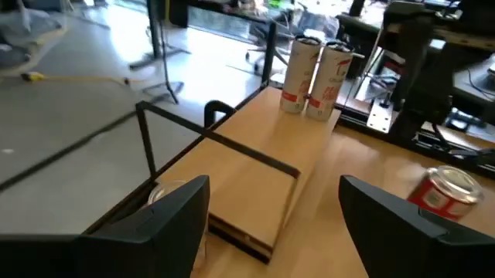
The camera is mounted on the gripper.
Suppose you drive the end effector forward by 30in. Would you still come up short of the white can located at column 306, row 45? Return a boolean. false
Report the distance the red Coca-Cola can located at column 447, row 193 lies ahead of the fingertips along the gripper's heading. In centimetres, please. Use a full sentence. The remaining forward travel before the fingers are even with the red Coca-Cola can located at column 447, row 193 is 18.2cm.
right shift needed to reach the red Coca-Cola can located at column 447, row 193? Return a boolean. true
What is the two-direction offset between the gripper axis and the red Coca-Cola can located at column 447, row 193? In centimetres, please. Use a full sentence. It's 24.5cm to the right and 11.7cm down in the gripper's frame.
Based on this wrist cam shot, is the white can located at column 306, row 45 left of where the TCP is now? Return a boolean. false
